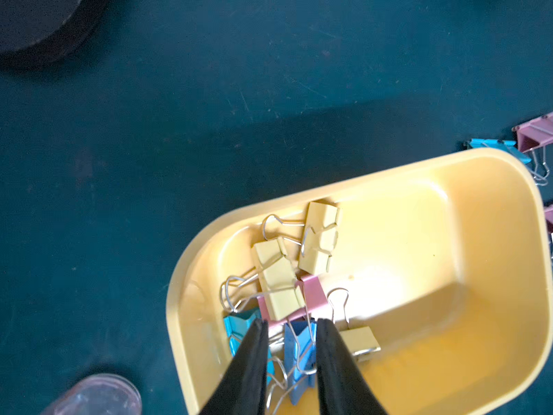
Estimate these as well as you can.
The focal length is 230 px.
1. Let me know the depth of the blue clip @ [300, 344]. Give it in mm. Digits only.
177
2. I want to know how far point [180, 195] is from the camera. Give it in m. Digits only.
0.180
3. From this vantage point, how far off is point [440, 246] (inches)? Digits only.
8.1
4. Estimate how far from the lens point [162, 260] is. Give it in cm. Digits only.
18.2
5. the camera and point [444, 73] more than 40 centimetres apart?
no
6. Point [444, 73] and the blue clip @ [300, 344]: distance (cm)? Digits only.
25.4
